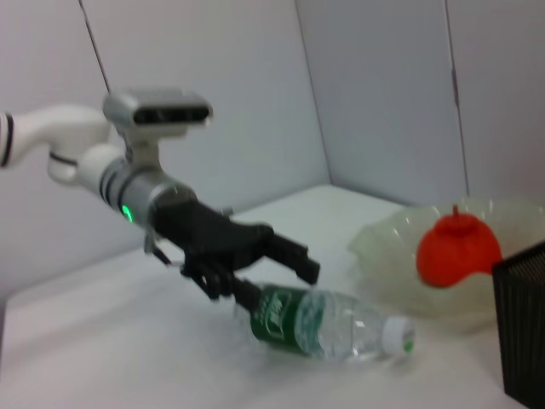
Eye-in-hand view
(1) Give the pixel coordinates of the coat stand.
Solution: This photo doesn't show any coat stand.
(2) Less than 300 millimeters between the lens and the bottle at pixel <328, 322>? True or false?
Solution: false
